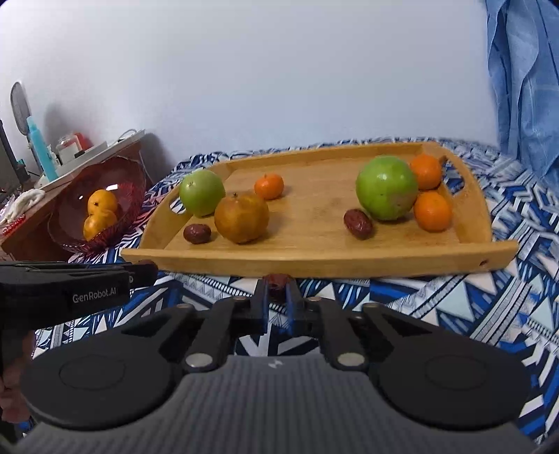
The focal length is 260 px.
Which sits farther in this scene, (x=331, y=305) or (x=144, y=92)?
(x=144, y=92)

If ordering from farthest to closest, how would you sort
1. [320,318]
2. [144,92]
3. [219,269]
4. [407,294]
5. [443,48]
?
[144,92]
[443,48]
[219,269]
[407,294]
[320,318]

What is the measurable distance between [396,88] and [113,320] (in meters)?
0.643

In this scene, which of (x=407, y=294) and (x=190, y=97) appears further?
(x=190, y=97)

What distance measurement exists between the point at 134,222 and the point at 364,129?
0.520 m

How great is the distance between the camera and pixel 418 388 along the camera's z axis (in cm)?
4.2

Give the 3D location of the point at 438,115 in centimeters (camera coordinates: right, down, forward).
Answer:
(37.3, -24.8, 47.8)

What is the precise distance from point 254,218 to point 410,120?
48.4 centimetres

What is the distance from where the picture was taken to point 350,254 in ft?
0.585

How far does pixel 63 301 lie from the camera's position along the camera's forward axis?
83mm

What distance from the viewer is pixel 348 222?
0.219 meters

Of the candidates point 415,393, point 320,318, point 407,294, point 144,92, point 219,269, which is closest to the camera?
point 415,393

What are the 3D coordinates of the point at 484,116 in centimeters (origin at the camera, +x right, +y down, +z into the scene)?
(49.7, -25.6, 43.7)

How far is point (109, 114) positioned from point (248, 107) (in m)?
0.503

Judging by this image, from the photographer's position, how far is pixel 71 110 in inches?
27.36

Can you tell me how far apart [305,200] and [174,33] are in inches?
23.20

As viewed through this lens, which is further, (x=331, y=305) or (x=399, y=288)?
(x=399, y=288)

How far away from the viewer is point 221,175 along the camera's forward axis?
419 mm

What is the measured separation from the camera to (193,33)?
1.634ft

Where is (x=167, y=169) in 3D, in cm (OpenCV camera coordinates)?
(-34.3, -17.1, 75.7)

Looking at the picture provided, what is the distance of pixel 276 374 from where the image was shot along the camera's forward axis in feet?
0.173

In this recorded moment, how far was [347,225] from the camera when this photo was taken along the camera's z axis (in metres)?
0.219

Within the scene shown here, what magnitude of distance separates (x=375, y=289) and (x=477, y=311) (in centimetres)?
8.1
